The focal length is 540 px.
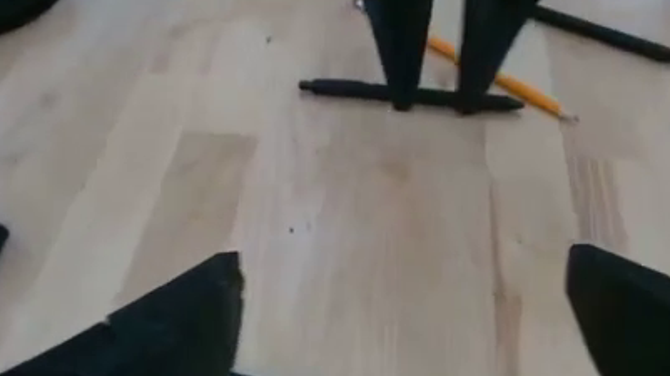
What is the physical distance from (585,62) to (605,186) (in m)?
0.109

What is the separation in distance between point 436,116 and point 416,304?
0.130 metres

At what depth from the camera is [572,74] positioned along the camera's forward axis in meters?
0.361

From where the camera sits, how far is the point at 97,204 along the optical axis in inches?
12.23

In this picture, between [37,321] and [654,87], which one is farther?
[654,87]

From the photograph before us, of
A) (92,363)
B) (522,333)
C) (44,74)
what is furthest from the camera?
(44,74)

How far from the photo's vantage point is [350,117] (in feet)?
1.130

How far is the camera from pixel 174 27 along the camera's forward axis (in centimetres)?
40.6

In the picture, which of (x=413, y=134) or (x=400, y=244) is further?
(x=413, y=134)

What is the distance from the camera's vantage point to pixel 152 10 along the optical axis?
16.48 inches

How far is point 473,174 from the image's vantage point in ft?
1.030

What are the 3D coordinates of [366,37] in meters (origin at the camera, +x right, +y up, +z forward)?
(0.023, 0.110, 0.391)

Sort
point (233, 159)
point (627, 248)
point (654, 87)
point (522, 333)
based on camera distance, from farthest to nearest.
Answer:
point (654, 87) → point (233, 159) → point (627, 248) → point (522, 333)

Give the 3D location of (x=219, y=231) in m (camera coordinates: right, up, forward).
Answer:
(-0.062, -0.023, 0.297)

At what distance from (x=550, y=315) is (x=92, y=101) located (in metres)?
0.308

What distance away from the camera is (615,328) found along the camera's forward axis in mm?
88

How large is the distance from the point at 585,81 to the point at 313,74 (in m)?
0.185

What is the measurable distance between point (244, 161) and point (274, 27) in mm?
128

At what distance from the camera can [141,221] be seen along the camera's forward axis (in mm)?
303

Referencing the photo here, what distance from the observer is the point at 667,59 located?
365 millimetres

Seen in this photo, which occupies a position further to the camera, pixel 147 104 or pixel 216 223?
pixel 147 104

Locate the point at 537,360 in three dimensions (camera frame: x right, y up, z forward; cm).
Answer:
(9.4, -8.0, 24.9)

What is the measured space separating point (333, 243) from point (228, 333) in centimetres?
19.3
